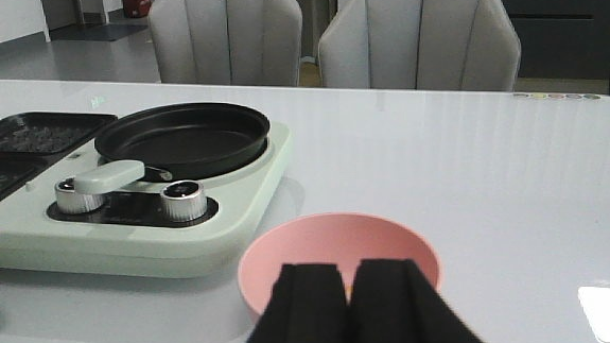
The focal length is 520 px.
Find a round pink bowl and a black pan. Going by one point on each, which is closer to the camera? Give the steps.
Round pink bowl: at (341, 239), depth ≈ 39.1 cm
Black pan: at (183, 141), depth ≈ 54.5 cm
Depths: 39.1 < 54.5
Closer: round pink bowl
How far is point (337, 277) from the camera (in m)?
0.108
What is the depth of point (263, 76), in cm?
181.2
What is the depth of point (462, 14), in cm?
127.5
